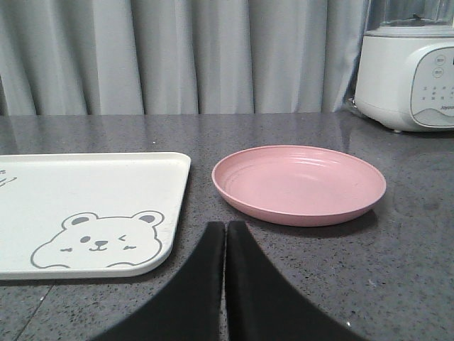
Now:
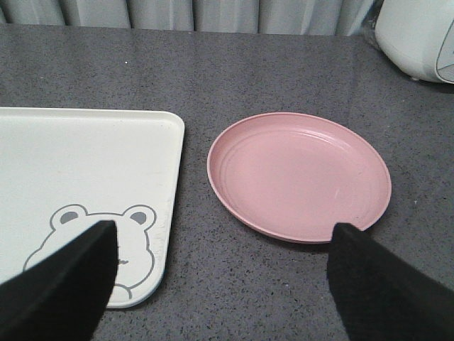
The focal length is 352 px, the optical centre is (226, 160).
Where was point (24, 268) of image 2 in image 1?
[33, 255]
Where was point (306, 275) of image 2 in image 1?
[314, 253]
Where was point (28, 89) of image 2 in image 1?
[51, 149]
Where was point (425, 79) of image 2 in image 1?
[406, 128]
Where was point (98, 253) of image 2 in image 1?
on the gripper
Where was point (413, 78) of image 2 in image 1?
[395, 130]
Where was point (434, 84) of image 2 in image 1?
[416, 133]
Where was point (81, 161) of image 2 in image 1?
[95, 186]
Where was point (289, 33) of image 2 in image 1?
[281, 112]
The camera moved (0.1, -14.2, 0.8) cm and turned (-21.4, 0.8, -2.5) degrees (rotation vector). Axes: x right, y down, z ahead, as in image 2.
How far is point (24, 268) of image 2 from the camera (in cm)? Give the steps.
In image 1: (33, 255)
Lens distortion: small
Corrected for the turn = (33, 255) rotated by (21.4, -0.8, 2.5) degrees = (30, 113)
Shift in y = 113 − 268 = -155 px
Pixels from centre = 113 − 160 = -47 px
Depth = (focal length × move down − pixels from centre × move ahead) / shift = (352 × (-14.2) − (-47) × 0.8) / (-155) = (-4998.4 − (-37.6)) / (-155) = -4960.8 / (-155) = 32.0 cm
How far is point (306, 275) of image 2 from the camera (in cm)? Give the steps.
In image 1: (314, 253)
Lens distortion: small
Corrected for the turn = (314, 253) rotated by (21.4, -0.8, 2.5) degrees = (305, 123)
Shift in y = 123 − 275 = -152 px
Pixels from centre = 123 − 160 = -37 px
Depth = (focal length × move down − pixels from centre × move ahead) / shift = (352 × (-14.2) − (-37) × 0.8) / (-152) = (-4998.4 − (-29.6)) / (-152) = -4968.8 / (-152) = 32.7 cm
